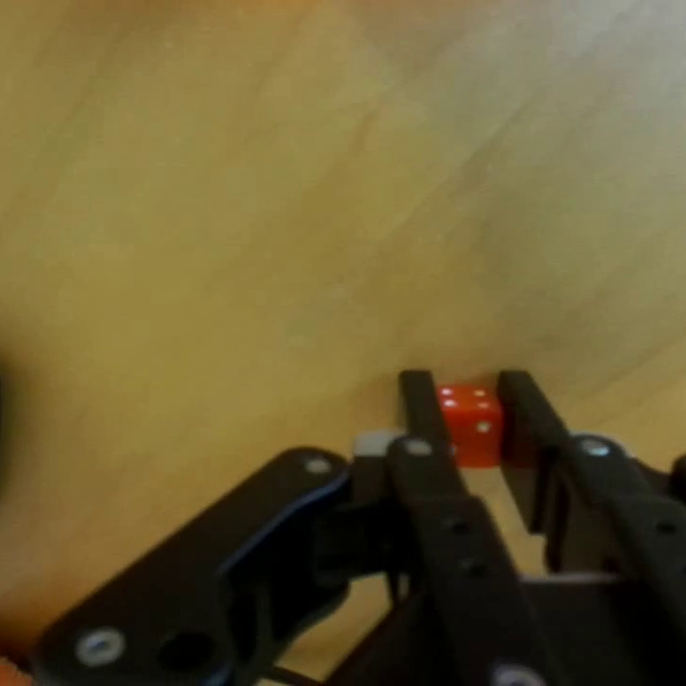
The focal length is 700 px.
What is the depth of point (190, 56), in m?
0.150
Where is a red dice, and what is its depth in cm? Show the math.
Pixel: (470, 403)
Endpoints: (470, 386), (470, 467)
Apparent span = 467 − 386 = 81 px
Real span ≈ 1.9 cm
Distance = focal length × real span ÷ apparent span = 700 × 1.9 ÷ 81 = 16.4 cm
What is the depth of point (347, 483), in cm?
11.9
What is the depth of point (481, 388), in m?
0.169
